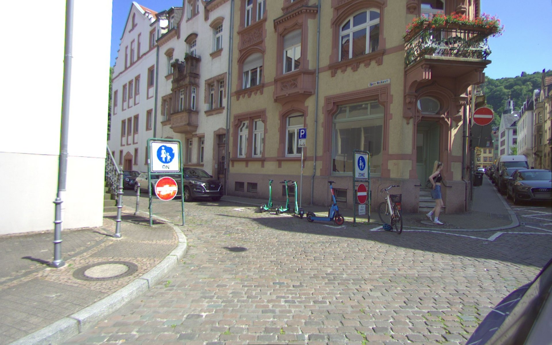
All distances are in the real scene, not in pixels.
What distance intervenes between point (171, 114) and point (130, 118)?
11.7 meters

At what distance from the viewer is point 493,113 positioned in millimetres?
9517

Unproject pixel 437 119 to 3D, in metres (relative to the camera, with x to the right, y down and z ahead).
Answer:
(5.86, -1.70, 10.13)

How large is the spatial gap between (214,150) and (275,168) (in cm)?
543

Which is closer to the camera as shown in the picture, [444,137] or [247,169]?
[444,137]

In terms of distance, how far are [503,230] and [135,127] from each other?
97.0ft

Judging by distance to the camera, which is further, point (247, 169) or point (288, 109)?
point (247, 169)

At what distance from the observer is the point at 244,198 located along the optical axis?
15317 mm

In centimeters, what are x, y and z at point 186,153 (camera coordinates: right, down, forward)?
(-624, -108, 2068)

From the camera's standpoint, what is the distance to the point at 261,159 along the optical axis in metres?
14.7

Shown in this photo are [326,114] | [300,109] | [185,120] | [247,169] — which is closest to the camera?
[326,114]

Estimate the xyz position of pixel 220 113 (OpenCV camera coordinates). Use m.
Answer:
(-3.20, -3.32, 17.57)

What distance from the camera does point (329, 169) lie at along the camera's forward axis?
472 inches

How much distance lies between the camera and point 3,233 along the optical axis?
5324 millimetres

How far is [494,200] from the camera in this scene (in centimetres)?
1337

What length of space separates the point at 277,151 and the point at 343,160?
126 inches

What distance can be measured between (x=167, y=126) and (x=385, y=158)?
17.9 metres

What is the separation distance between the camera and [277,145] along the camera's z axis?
14.1 metres

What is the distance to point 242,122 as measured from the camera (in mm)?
16478

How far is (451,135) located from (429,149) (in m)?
1.06

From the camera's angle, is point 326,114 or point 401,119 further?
point 326,114

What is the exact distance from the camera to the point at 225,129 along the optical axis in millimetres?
16992

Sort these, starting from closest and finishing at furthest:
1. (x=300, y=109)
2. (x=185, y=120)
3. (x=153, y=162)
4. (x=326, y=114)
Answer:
(x=153, y=162) → (x=326, y=114) → (x=300, y=109) → (x=185, y=120)
